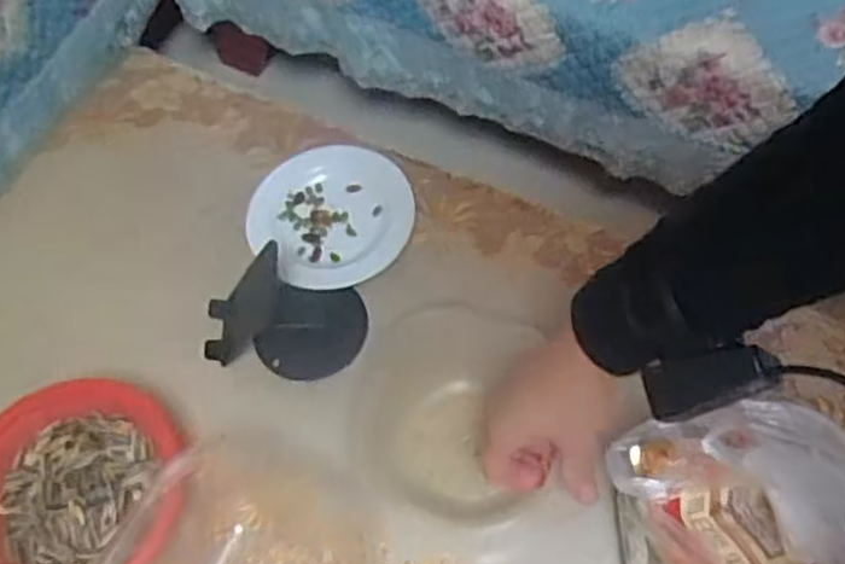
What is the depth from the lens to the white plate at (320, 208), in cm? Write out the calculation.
Edges: (246, 217), (416, 217)
Real size parallel to the image plane ≈ 15.2 cm
Size in pixels = 416 − 246 = 170 px
Focal length ≈ 850 px
Distance = focal length × real size / size in pixels = 850 × 15.2 / 170 = 76.0 cm
